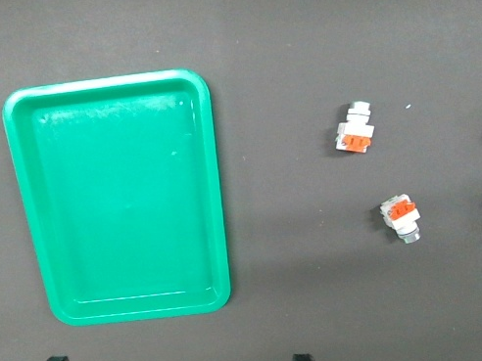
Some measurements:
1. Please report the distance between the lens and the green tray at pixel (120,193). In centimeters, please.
I'd estimate 53.1 centimeters.
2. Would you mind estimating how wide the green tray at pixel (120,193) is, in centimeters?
Approximately 26.3 centimeters.
